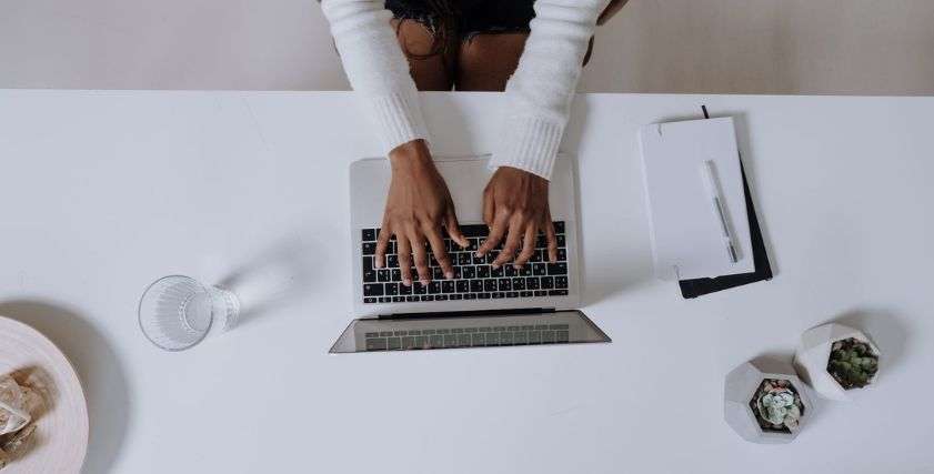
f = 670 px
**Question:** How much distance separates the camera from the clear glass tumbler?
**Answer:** 87.0 centimetres

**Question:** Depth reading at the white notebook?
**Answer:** 90.1 centimetres

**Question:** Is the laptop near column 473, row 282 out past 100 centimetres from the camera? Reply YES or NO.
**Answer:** NO

